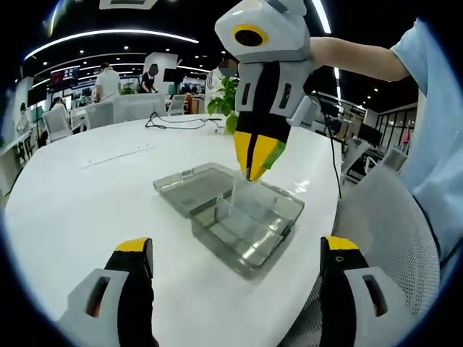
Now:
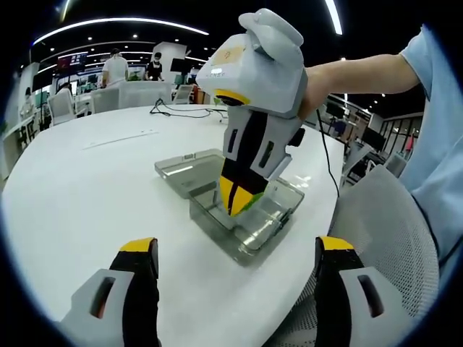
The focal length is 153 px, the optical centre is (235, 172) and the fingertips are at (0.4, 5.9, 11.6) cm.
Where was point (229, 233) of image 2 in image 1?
[232, 250]
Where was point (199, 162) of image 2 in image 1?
[197, 177]
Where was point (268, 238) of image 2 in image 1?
[271, 252]
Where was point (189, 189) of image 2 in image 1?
[190, 208]
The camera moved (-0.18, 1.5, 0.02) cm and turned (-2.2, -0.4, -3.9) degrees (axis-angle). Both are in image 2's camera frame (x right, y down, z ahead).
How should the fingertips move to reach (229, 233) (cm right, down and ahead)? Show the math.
Match in image 1: (232, 250)
Lens distortion: too large to triangulate
Depth ≈ 15.4 cm
Right of the camera ≈ -0.6 cm
Down from the camera ≈ 6.6 cm
From the fingertips = (right, down, depth) − fingertips = (-0.6, 6.6, 15.4) − (0.4, 5.9, 11.6) = (-1.0, 0.7, 3.8) cm
Between the fingers? no
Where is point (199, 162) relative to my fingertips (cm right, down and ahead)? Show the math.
Match in image 1: (197, 177)
Lens distortion: small
Corrected for the turn = (197, 177) rotated by (2.2, 0.4, 3.9) degrees = (198, 169)
Parallax in y = 169 − 162 = 7 px, too small to triangulate
Depth ≈ 31.1 cm
Right of the camera ≈ -7.5 cm
Down from the camera ≈ -2.1 cm
From the fingertips = (right, down, depth) − fingertips = (-7.5, -2.1, 31.1) − (0.4, 5.9, 11.6) = (-7.9, -8.0, 19.5) cm
Between the fingers? no
